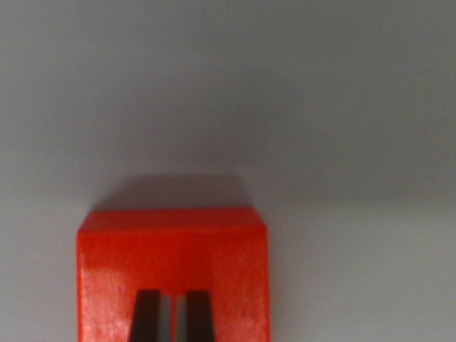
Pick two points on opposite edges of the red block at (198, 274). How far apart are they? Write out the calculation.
Actual size ~ 4.3 cm
Opposite edges: (77, 274), (267, 274)
Size in pixels = 267 - 77 = 190 px
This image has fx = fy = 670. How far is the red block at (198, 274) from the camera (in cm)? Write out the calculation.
Distance = focal length * actual size / size in pixels = 670 * 4.3 / 190 = 15.2 cm
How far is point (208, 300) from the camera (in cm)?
14.3
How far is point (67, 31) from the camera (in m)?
0.173
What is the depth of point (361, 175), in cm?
17.6
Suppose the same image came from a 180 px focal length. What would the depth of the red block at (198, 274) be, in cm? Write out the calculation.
Distance = focal length * actual size / size in pixels = 180 * 4.3 / 190 = 4.1 cm
